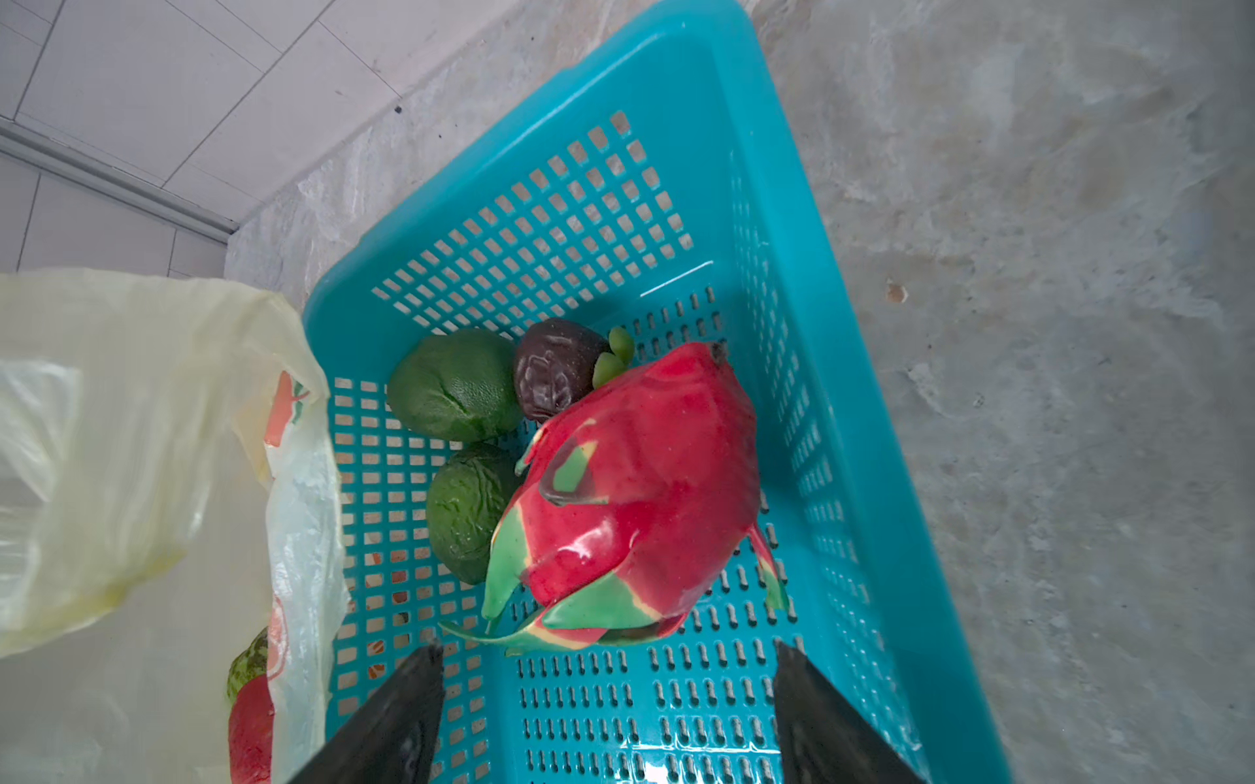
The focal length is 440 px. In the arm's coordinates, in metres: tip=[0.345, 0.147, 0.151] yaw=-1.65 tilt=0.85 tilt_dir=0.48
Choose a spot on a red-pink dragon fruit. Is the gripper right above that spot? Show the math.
Red-pink dragon fruit: pixel (638, 489)
Going straight down, the gripper lands at: (762, 582)
Gap right in the picture ≈ -0.012 m
Gap up in the picture ≈ 0.035 m
Picture right, in the arm's axes = (cos(yaw), sin(yaw)) = (cos(-1.65), sin(-1.65)) = (-0.079, -0.997)
Picture up, in the arm's axes = (-sin(yaw), cos(yaw)) = (0.997, -0.079)
Move = gap right × picture right + gap up × picture up = -0.012 × (-0.079, -0.997) + 0.035 × (0.997, -0.079) = (0.036, 0.009) m
New position = tip + move = (0.345, 0.147) + (0.036, 0.009) = (0.381, 0.156) m
Distance to move = √(0.036² + 0.009²) = 0.037 m
Lined up (within 0.02 m)? 0.037 ≥ 0.02, so no
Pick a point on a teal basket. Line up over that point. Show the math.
Teal basket: pixel (610, 204)
Going straight down, the gripper lands at: (762, 582)
Gap right in the picture ≈ -0.046 m
Gap up in the picture ≈ 0.165 m
Picture right, in the arm's axes = (cos(yaw), sin(yaw)) = (cos(-1.65), sin(-1.65)) = (-0.079, -0.997)
Picture up, in the arm's axes = (-sin(yaw), cos(yaw)) = (0.997, -0.079)
Move = gap right × picture right + gap up × picture up = -0.046 × (-0.079, -0.997) + 0.165 × (0.997, -0.079) = (0.168, 0.033) m
New position = tip + move = (0.345, 0.147) + (0.168, 0.033) = (0.513, 0.180) m
Distance to move = √(0.168² + 0.033²) = 0.171 m
Lined up to begin with (within 0.02 m)? 0.171 ≥ 0.02, so no
